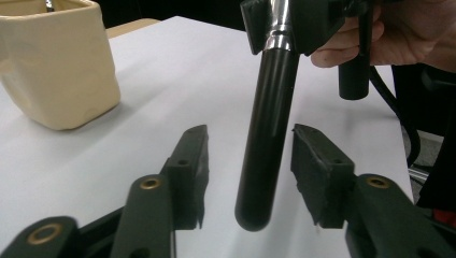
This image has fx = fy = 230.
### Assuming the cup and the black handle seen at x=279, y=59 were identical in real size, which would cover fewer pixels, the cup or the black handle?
The cup

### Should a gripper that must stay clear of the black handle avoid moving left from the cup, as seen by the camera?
No

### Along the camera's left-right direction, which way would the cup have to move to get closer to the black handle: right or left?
Right

